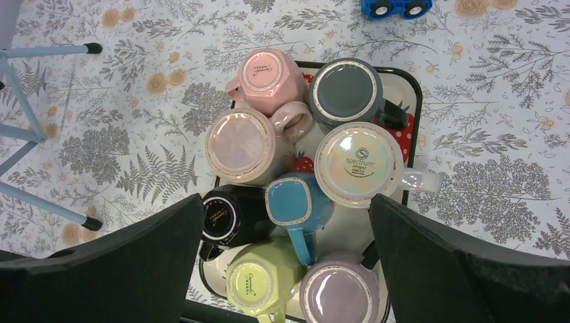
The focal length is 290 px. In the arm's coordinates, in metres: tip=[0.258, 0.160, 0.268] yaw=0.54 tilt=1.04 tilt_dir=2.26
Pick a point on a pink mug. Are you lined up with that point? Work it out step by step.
Pink mug: at (267, 85)
Going straight down, the gripper lands at: (333, 205)
Error right in the image ≈ -0.060 m
Error up in the image ≈ 0.132 m
Image right, in the arm's axes = (cos(yaw), sin(yaw)) = (cos(0.54), sin(0.54)) = (0.858, 0.514)
Image up, in the arm's axes = (-sin(yaw), cos(yaw)) = (-0.514, 0.858)
Move = error right * image right + error up * image up = -0.060 * (0.858, 0.514) + 0.132 * (-0.514, 0.858) = (-0.119, 0.082) m
Goal = tip + move = (0.258, 0.160) + (-0.119, 0.082) = (0.139, 0.242) m
Length of the move = sqrt((-0.119)^2 + 0.082^2) = 0.145 m
Lined up (within 0.02 m)? 0.145 >= 0.02, so no
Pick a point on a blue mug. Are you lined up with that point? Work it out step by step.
Blue mug: at (300, 205)
Going straight down, the gripper lands at: (333, 205)
Error right in the image ≈ -0.027 m
Error up in the image ≈ -0.001 m
Image right, in the arm's axes = (cos(yaw), sin(yaw)) = (cos(0.54), sin(0.54)) = (0.858, 0.514)
Image up, in the arm's axes = (-sin(yaw), cos(yaw)) = (-0.514, 0.858)
Move = error right * image right + error up * image up = -0.027 * (0.858, 0.514) + (-0.001) * (-0.514, 0.858) = (-0.023, -0.015) m
Goal = tip + move = (0.258, 0.160) + (-0.023, -0.015) = (0.235, 0.145) m
Length of the move = sqrt((-0.023)^2 + (-0.015)^2) = 0.027 m
Lined up (within 0.02 m)? 0.027 >= 0.02, so no
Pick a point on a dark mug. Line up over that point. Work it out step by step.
Dark mug: at (238, 225)
Going straight down, the gripper lands at: (333, 205)
Error right in the image ≈ -0.094 m
Error up in the image ≈ -0.021 m
Image right, in the arm's axes = (cos(yaw), sin(yaw)) = (cos(0.54), sin(0.54)) = (0.858, 0.514)
Image up, in the arm's axes = (-sin(yaw), cos(yaw)) = (-0.514, 0.858)
Move = error right * image right + error up * image up = -0.094 * (0.858, 0.514) + (-0.021) * (-0.514, 0.858) = (-0.070, -0.066) m
Goal = tip + move = (0.258, 0.160) + (-0.070, -0.066) = (0.188, 0.094) m
Length of the move = sqrt((-0.070)^2 + (-0.066)^2) = 0.096 m
Lined up to begin with (within 0.02 m)? 0.096 >= 0.02, so no
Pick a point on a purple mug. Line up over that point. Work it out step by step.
Purple mug: at (339, 296)
Going straight down, the gripper lands at: (333, 205)
Error right in the image ≈ 0.008 m
Error up in the image ≈ -0.095 m
Image right, in the arm's axes = (cos(yaw), sin(yaw)) = (cos(0.54), sin(0.54)) = (0.858, 0.514)
Image up, in the arm's axes = (-sin(yaw), cos(yaw)) = (-0.514, 0.858)
Move = error right * image right + error up * image up = 0.008 * (0.858, 0.514) + (-0.095) * (-0.514, 0.858) = (0.056, -0.077) m
Goal = tip + move = (0.258, 0.160) + (0.056, -0.077) = (0.314, 0.083) m
Length of the move = sqrt(0.056^2 + (-0.077)^2) = 0.095 m
Lined up to begin with (within 0.02 m)? 0.095 >= 0.02, so no
